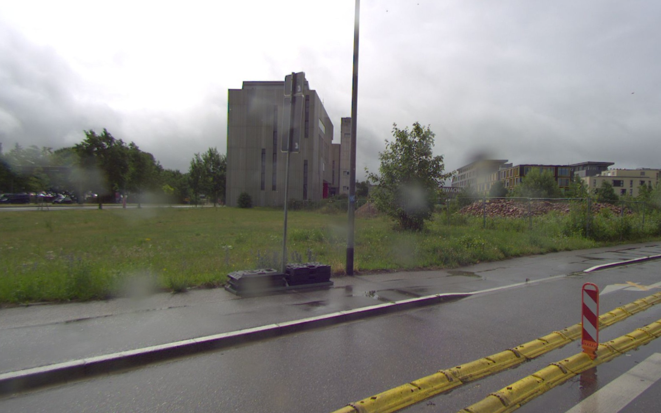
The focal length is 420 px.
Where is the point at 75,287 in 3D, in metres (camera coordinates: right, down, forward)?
(-3.61, 1.11, 6.20)

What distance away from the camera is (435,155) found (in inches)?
782

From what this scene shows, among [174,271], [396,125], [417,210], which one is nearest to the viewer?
[174,271]

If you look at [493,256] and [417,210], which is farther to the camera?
[417,210]

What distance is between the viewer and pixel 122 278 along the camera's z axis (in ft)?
22.3

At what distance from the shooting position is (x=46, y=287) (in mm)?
6212

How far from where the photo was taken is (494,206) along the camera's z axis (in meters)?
40.4

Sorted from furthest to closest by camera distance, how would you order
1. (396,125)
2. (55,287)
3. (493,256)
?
(396,125) > (493,256) > (55,287)

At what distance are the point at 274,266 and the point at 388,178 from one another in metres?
13.7

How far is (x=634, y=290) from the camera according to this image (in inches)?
303

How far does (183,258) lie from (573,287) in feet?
27.0

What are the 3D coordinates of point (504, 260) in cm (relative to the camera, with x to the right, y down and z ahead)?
(496, 148, 1170)

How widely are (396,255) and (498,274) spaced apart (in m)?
2.53

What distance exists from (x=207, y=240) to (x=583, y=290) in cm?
1191

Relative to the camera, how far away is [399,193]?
19.1m

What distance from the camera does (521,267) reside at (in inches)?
417

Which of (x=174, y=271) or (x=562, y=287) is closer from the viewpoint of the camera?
(x=174, y=271)

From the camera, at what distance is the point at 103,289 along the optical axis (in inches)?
246

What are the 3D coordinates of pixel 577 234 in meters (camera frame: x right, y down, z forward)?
(10.47, 1.15, 17.23)

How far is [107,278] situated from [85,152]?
5920 cm

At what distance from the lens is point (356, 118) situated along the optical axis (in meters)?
8.63

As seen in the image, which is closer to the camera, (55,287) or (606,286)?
(55,287)

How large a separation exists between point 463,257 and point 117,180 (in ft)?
192
